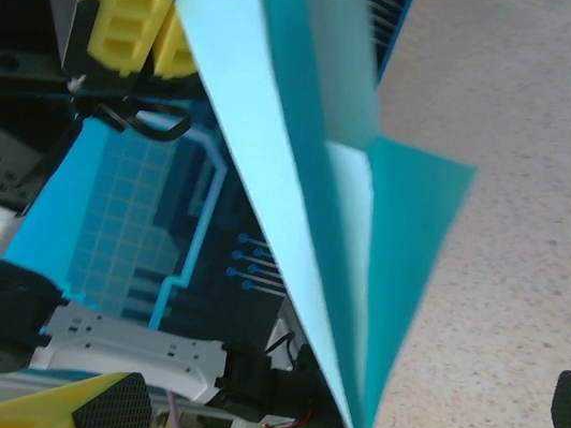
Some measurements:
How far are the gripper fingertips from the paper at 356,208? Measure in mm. 42
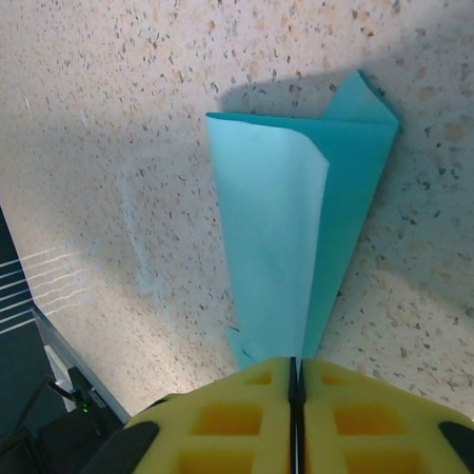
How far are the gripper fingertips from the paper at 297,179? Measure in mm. 54
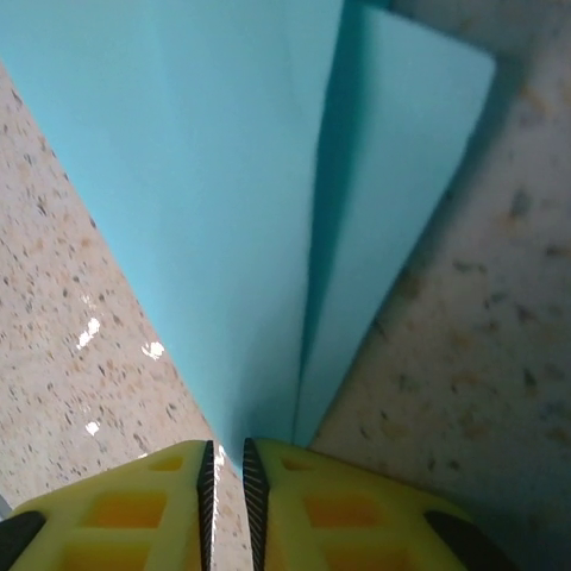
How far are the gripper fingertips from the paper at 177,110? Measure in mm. 67
